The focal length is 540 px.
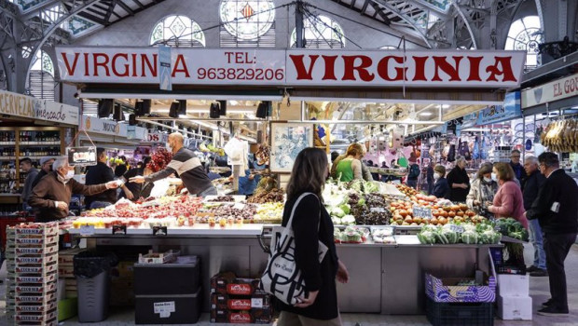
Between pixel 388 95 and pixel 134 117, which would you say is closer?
pixel 388 95

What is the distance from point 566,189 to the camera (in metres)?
5.22

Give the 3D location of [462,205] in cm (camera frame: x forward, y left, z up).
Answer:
(598, -194, -47)

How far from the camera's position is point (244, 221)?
17.7 feet

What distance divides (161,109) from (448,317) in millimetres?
5157

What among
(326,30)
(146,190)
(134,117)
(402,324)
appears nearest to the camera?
(402,324)

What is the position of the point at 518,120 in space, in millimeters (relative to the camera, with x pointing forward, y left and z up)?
(13531, -5791, 1069)

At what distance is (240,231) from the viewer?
5.08 metres

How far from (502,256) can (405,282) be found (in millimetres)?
1018

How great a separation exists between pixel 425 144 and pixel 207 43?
40.0 feet

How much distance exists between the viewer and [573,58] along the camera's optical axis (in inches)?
302

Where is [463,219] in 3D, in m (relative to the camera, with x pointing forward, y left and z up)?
(5.64, -1.83, -0.59)

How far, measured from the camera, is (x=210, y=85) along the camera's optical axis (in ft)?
17.6

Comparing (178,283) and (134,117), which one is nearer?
(178,283)

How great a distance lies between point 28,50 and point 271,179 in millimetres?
17243

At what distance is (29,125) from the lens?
1295 centimetres

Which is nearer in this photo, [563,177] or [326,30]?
[563,177]

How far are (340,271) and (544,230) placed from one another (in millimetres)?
3073

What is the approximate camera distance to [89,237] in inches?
216

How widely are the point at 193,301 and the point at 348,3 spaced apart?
75.7 feet

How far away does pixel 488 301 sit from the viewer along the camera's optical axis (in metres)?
4.93

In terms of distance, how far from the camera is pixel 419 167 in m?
16.6

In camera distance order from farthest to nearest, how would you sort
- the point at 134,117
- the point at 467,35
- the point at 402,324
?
1. the point at 467,35
2. the point at 134,117
3. the point at 402,324
